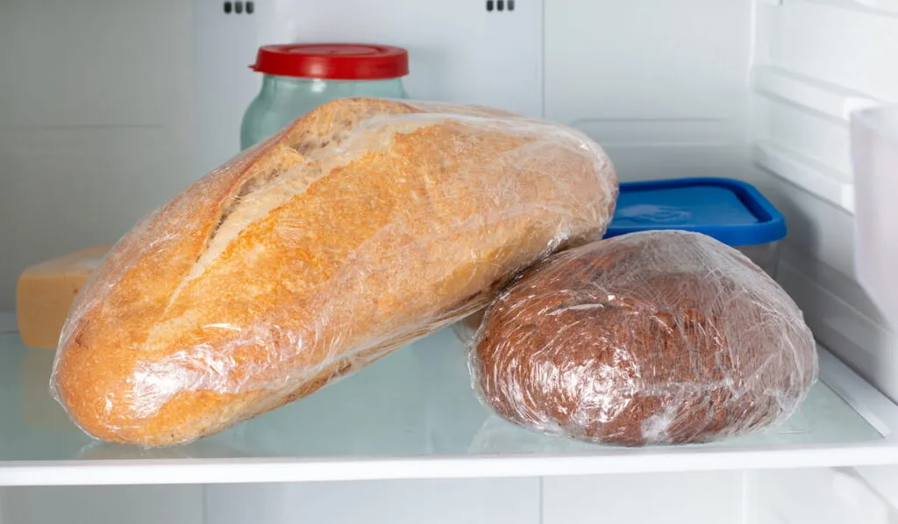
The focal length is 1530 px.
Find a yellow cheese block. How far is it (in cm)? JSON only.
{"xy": [52, 294], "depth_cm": 88.7}
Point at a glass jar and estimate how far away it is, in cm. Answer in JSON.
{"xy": [317, 82], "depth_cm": 91.6}
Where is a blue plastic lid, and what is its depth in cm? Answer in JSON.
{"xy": [699, 211], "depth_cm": 92.3}
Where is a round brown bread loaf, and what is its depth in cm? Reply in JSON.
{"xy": [644, 344], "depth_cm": 72.8}
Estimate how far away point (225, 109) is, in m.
0.973
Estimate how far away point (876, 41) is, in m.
0.807
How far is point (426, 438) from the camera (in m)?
0.784
